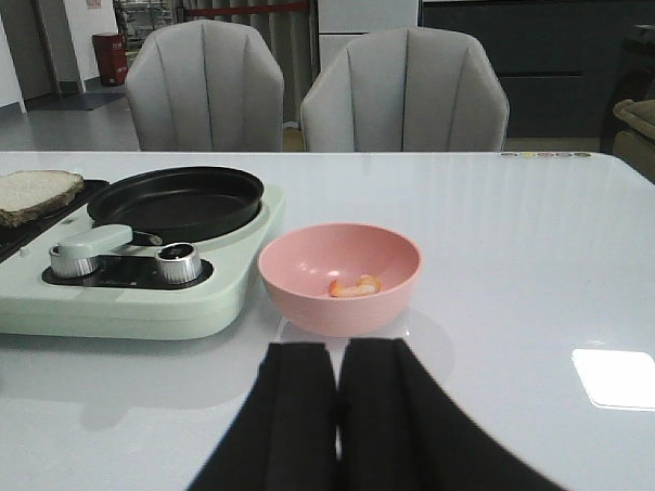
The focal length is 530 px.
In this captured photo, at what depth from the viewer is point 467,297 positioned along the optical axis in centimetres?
48.3

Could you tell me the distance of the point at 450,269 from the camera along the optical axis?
52.9 centimetres

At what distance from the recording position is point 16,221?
19.65 inches

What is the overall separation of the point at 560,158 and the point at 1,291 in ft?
2.501

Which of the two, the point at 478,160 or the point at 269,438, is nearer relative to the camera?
the point at 269,438

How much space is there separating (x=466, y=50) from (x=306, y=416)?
1.279 meters

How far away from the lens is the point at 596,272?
0.516 metres

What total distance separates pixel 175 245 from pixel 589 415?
12.29 inches

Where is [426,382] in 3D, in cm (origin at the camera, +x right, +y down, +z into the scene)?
(1.7, 2.4, 9.5)

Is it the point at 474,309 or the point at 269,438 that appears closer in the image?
the point at 269,438

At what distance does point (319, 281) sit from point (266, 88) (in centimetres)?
131.2

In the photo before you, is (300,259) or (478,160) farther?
(478,160)

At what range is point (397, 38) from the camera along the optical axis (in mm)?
1297

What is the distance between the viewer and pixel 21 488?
31.1cm

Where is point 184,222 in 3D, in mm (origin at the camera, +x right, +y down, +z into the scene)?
(-136, -22, 508)

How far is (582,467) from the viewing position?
1.028 ft

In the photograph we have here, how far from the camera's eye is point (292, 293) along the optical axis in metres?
0.381

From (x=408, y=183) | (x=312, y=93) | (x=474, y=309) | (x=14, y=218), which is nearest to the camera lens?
(x=474, y=309)

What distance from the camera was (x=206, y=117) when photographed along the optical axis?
176.5 centimetres

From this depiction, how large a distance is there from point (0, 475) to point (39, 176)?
380 mm

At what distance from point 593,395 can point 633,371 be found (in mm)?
45

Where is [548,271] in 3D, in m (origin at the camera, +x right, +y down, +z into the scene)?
(0.213, 0.025, 0.521)

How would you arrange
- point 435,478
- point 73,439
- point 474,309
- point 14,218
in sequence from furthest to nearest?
point 14,218
point 474,309
point 73,439
point 435,478
